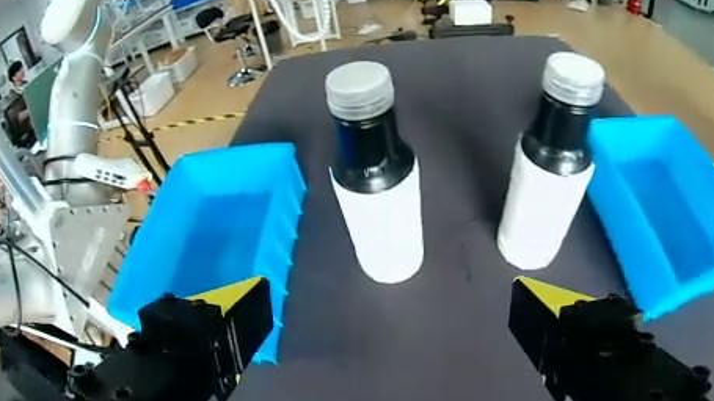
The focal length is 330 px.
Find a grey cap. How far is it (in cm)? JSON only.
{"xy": [358, 86], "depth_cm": 17.7}
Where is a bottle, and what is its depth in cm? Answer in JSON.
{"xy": [551, 173], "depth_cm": 21.3}
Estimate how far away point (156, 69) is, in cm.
235.7
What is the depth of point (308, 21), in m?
2.84
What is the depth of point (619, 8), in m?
3.18
